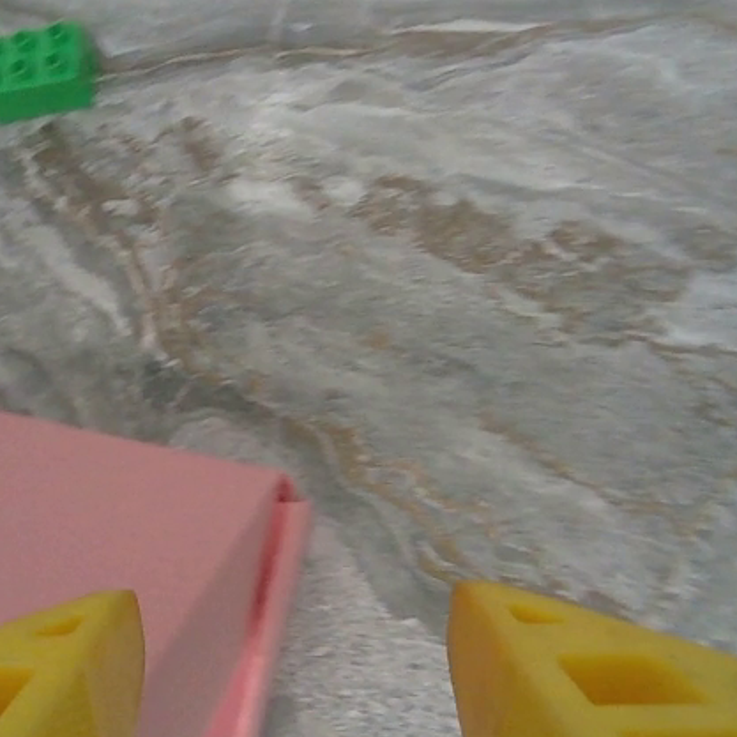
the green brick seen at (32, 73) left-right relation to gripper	Left.
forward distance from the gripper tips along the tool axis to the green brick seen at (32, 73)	10.0 in.
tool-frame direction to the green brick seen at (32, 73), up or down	Up.
